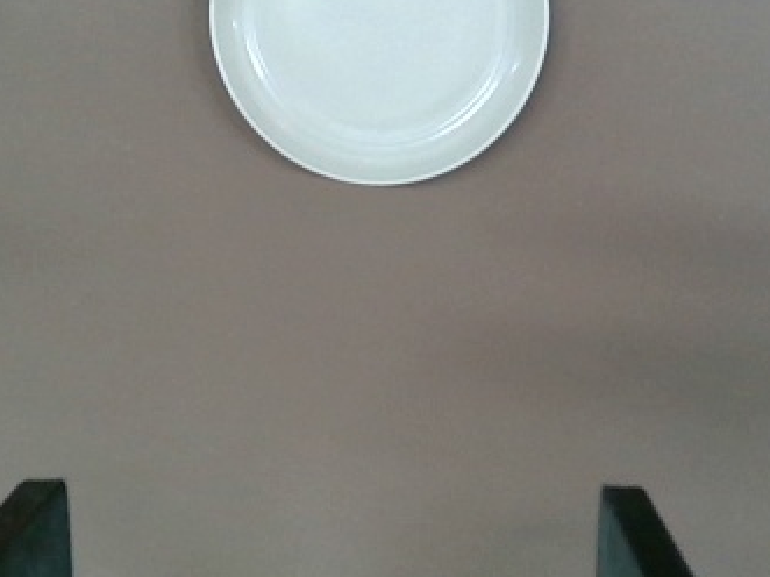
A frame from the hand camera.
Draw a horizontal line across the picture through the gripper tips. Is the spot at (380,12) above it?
Yes.
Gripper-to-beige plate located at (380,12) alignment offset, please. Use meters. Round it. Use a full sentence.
To center the beige plate located at (380,12) on the tool axis, the gripper moves 0.00 meters to the right and 0.11 meters up.
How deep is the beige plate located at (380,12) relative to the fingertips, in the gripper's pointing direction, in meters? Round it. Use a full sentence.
Ignoring sideways offset, the beige plate located at (380,12) is ahead of the fingertips along the approach axis by 0.40 meters.
